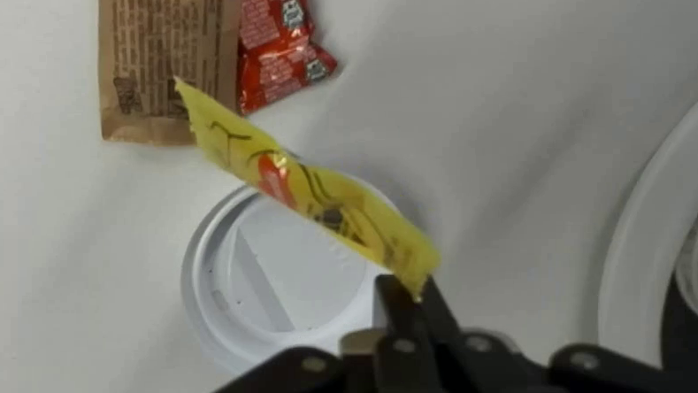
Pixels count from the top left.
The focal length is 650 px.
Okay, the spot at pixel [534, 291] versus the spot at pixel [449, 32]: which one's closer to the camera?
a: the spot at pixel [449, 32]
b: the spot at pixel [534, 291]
a

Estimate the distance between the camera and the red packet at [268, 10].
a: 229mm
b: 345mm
a

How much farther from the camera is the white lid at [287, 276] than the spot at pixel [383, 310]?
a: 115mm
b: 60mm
a

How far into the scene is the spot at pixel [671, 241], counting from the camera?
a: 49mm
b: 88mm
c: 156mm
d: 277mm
d

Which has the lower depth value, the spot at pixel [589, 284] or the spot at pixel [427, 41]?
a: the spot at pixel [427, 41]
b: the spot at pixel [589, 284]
a

